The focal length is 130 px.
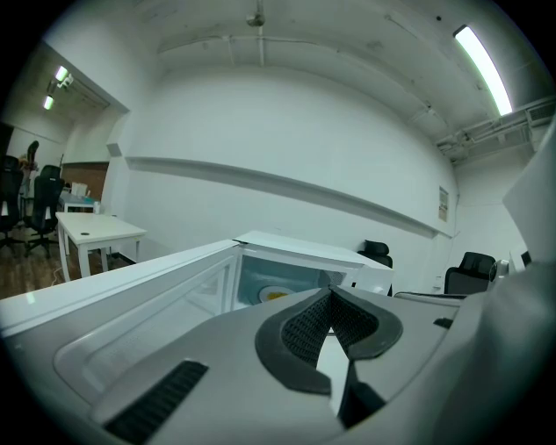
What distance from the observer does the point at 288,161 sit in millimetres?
1239

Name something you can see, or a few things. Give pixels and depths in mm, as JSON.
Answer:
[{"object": "plate", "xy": [276, 294], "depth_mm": 480}]

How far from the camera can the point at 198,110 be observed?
3.725 feet

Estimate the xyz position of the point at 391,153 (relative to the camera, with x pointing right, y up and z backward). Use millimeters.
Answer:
(1511, 931, -1324)

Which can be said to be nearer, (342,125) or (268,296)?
(268,296)

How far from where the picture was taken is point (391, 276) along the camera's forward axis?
11.71 inches

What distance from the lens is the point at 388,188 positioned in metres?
1.324

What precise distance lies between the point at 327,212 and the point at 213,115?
66.56 inches

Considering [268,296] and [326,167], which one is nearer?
[268,296]

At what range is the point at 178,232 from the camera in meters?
1.334

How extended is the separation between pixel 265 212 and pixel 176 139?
1.338 m

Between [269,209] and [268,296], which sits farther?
[269,209]

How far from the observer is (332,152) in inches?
49.91

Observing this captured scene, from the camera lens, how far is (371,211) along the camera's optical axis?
4.719 feet

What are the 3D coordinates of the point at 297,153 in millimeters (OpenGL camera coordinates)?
(194, 703, -1242)

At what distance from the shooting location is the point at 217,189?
132.0cm

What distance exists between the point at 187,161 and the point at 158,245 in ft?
3.562

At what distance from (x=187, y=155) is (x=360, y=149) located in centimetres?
193.6
